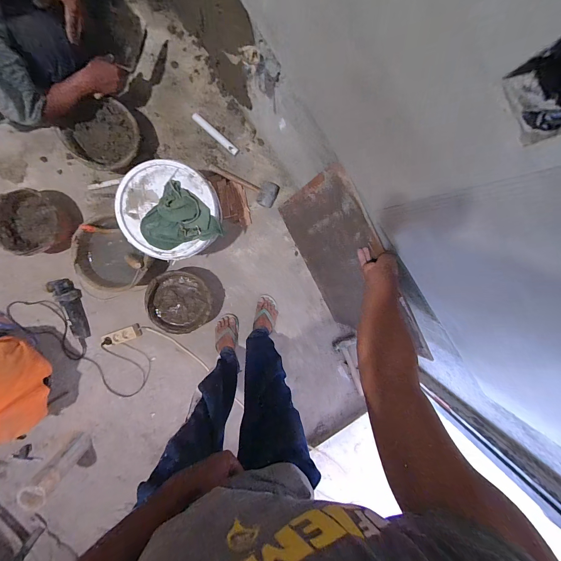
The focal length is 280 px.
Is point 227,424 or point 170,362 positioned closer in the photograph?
point 227,424

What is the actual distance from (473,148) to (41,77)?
3.870 ft

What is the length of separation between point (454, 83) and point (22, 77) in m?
1.113

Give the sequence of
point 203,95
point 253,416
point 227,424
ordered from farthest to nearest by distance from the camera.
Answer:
point 203,95, point 227,424, point 253,416

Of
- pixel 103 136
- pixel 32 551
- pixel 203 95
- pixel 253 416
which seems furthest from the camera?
pixel 32 551

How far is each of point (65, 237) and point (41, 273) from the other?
273 millimetres

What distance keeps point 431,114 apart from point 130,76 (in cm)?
129.3

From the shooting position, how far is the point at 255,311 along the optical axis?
1.305 m

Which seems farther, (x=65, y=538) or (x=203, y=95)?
(x=65, y=538)

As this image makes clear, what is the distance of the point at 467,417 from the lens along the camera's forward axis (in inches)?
39.24

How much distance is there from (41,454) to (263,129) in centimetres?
184.8

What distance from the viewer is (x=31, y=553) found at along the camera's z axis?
4.310 ft

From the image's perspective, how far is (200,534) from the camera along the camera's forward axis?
302 millimetres

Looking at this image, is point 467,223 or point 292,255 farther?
point 292,255

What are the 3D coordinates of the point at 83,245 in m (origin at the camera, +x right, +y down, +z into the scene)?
(-0.739, -0.129, 1.033)

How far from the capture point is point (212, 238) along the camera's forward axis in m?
0.931

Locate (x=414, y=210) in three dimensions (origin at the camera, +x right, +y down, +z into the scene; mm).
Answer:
(243, -127, 500)

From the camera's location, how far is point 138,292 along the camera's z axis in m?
1.232

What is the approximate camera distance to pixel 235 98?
1180 millimetres

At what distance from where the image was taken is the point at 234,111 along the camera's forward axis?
46.58 inches

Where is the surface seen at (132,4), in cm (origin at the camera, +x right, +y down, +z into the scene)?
(-58.4, -108.5, 108.6)

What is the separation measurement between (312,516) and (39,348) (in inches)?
58.47

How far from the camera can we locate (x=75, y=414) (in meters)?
1.349
